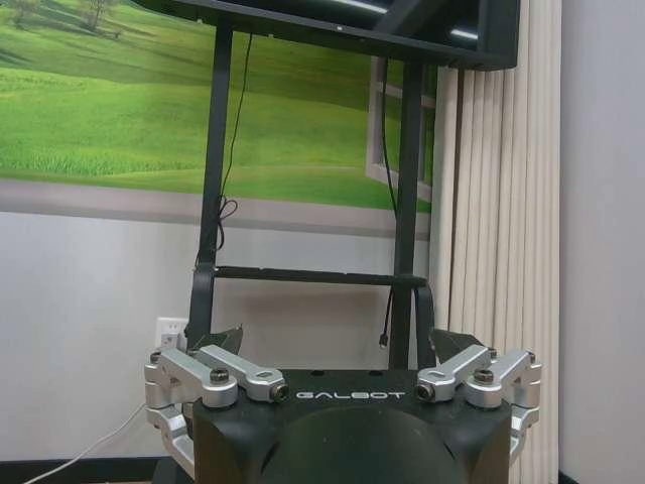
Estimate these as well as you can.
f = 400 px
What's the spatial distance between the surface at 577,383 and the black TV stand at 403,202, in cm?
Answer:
about 70 cm
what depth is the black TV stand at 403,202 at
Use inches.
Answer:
about 43 in
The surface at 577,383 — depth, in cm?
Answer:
about 109 cm
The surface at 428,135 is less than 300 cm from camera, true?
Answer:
yes
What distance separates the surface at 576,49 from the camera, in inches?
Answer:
about 44 in
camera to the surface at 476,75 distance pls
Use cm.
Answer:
about 110 cm
